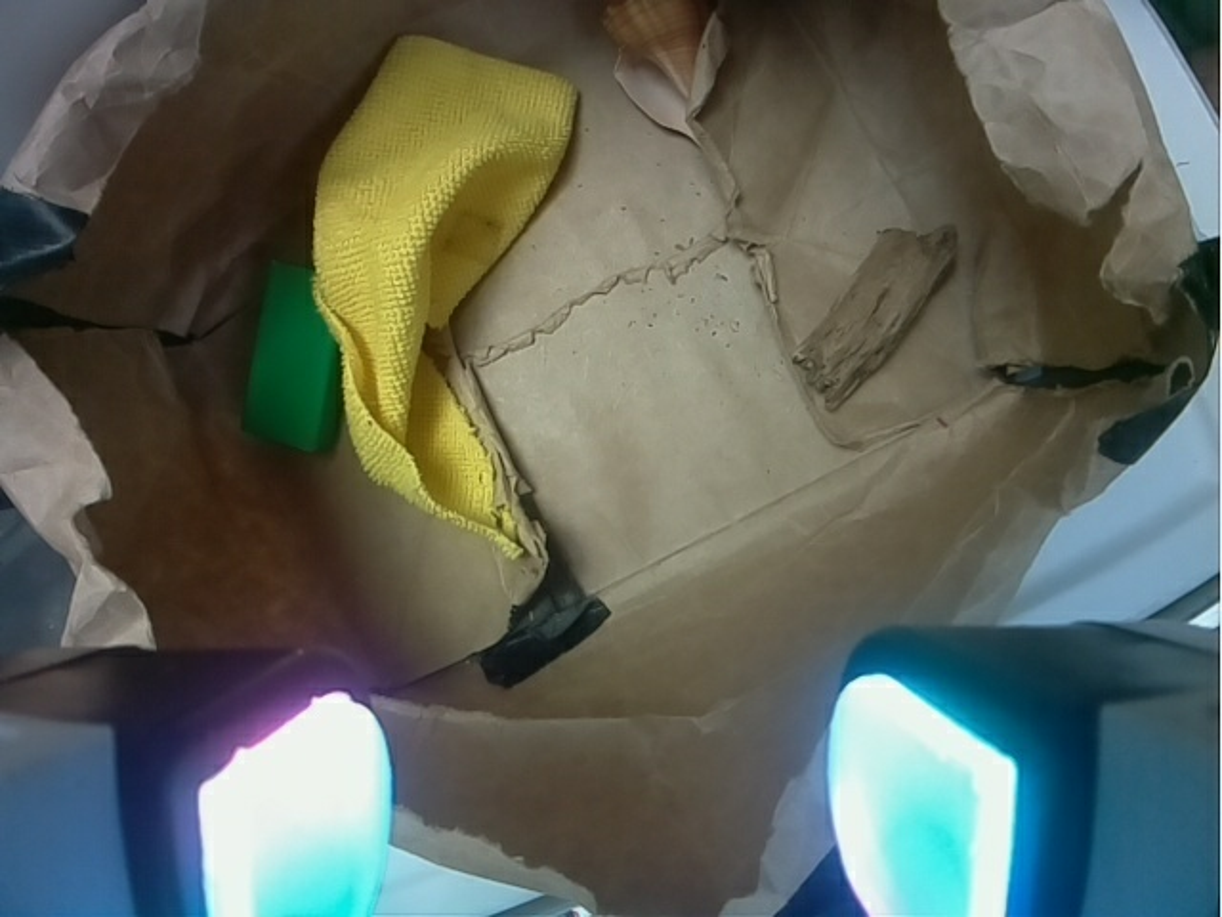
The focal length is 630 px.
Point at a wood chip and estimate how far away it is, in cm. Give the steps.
Position in the image: (875, 316)
Endpoints: (813, 394), (931, 232)
Span in the image = √((931 - 813)² + (394 - 232)²) = 200 px
Physical span ≈ 6.5 cm
Distance from the camera = focal length · physical span / span in the image = 630 · 6.5 / 200 = 20.5 cm
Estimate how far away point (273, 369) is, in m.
0.215
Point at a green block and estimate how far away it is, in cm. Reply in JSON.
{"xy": [293, 360], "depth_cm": 21.3}
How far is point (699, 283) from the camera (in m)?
0.215
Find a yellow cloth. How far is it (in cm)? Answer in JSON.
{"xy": [428, 232], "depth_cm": 18.4}
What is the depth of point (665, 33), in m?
0.183
